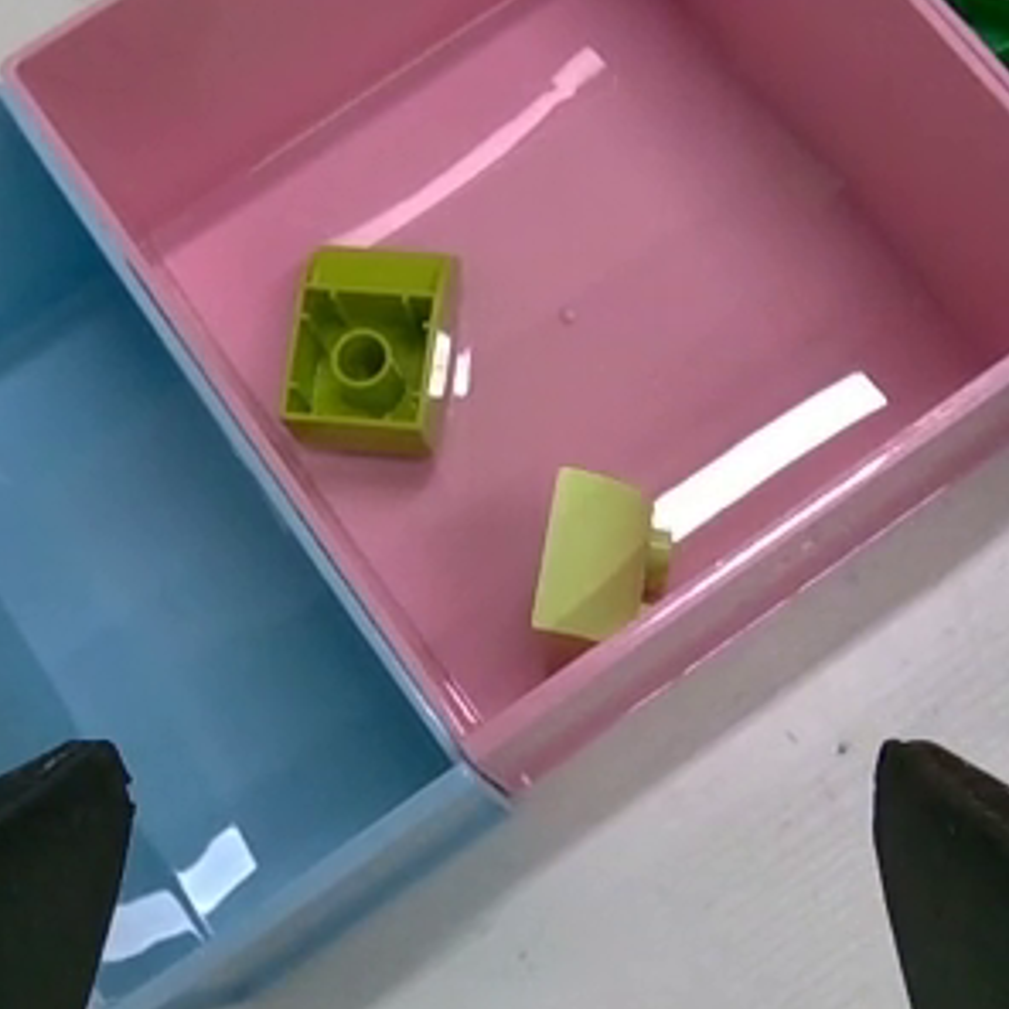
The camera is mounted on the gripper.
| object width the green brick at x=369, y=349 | 3 centimetres |
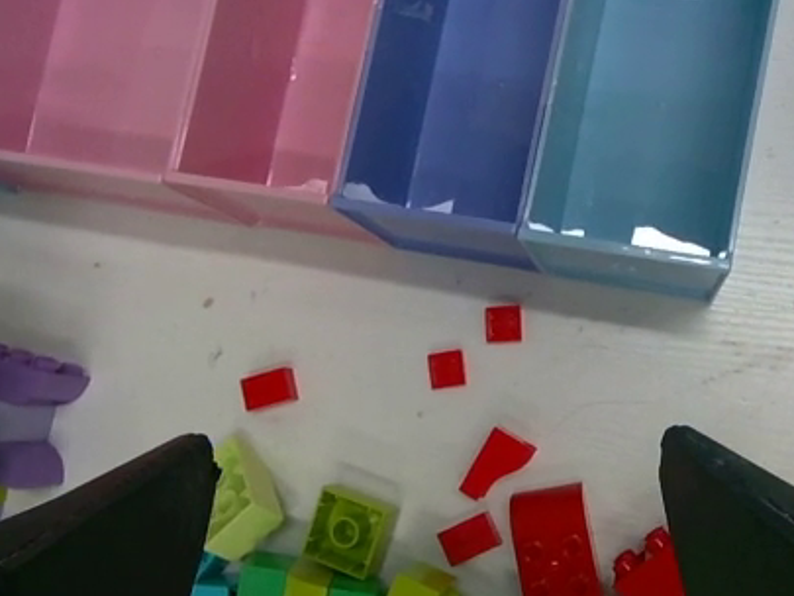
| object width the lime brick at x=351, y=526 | 4 centimetres |
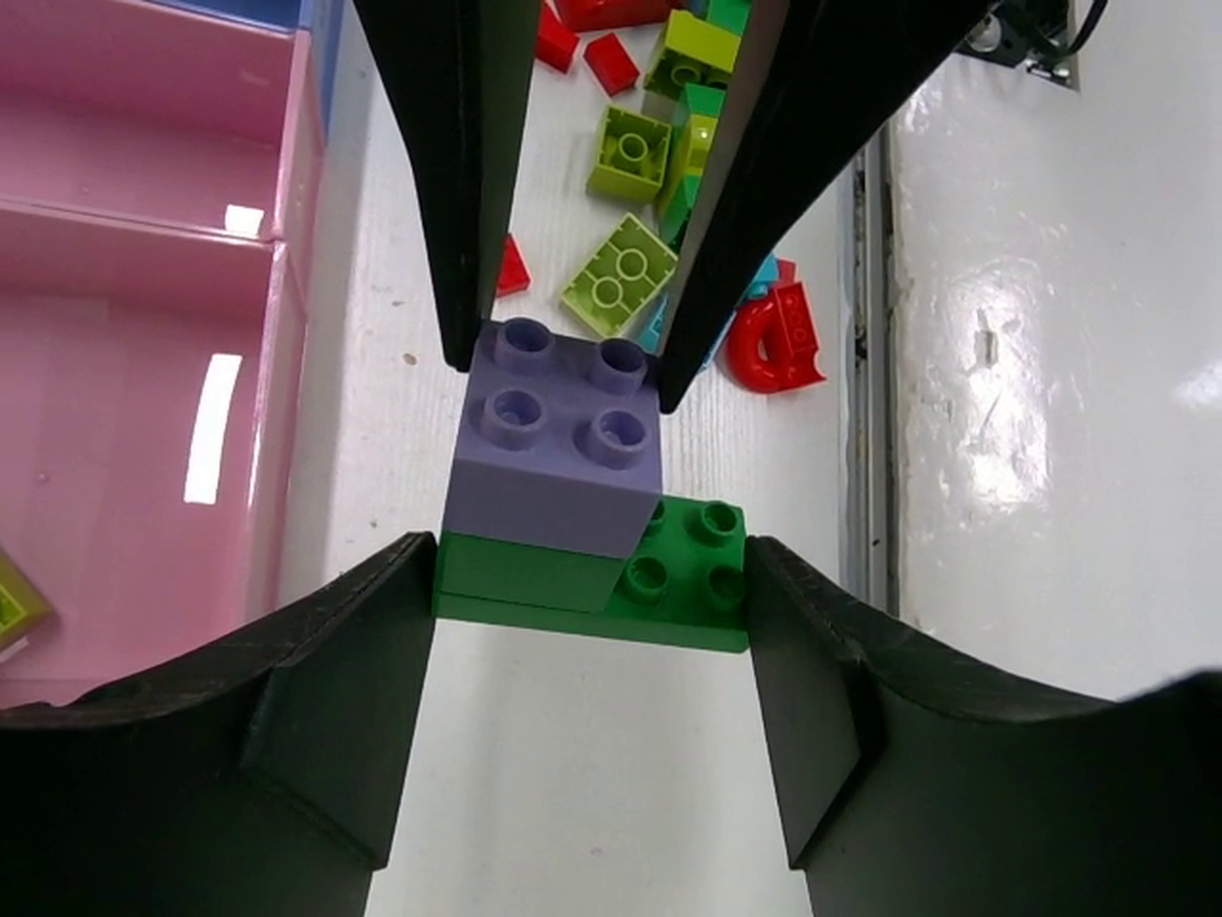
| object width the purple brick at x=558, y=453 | 3 centimetres |
